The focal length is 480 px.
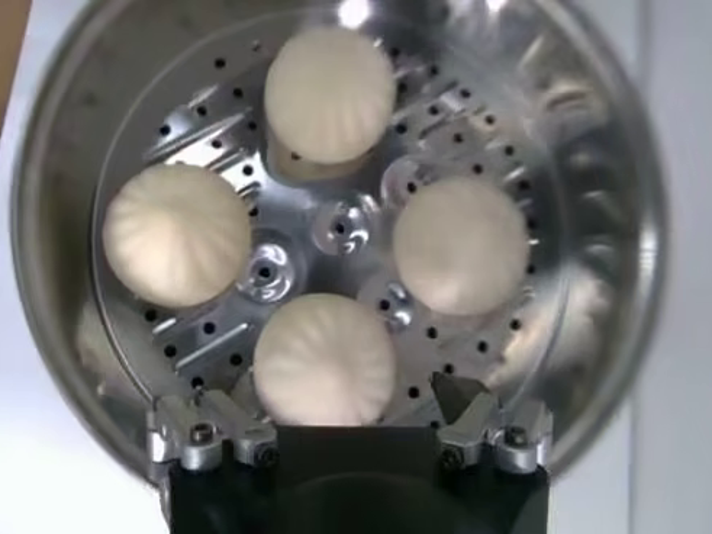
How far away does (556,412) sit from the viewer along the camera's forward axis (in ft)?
0.75

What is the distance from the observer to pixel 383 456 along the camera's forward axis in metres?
0.15

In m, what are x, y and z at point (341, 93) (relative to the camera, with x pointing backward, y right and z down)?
(-0.257, -0.008, -0.092)

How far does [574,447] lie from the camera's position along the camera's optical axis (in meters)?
0.21

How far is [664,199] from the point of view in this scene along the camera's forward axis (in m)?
0.24

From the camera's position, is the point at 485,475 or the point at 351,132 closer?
the point at 485,475

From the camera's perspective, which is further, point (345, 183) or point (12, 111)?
point (12, 111)

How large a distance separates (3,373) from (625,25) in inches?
26.98

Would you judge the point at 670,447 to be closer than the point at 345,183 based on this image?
No

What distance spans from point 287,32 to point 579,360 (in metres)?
0.25

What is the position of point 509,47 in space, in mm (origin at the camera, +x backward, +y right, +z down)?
(-280, 86, -124)

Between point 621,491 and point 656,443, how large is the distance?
53 mm

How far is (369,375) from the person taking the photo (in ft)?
0.77

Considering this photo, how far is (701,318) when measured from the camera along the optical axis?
44.7cm

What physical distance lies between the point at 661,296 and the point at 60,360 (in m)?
0.27

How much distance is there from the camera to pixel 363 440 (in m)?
0.16

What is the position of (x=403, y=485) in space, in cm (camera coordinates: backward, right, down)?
(-13.6, 1.3, 6.2)

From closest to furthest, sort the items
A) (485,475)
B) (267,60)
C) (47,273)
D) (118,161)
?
(485,475) < (47,273) < (118,161) < (267,60)

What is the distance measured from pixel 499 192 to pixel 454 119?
2.57 inches

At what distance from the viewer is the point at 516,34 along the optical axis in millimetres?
271

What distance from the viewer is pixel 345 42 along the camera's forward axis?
0.26 metres

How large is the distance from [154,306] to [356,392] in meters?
0.12

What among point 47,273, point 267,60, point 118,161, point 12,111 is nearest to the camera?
point 47,273
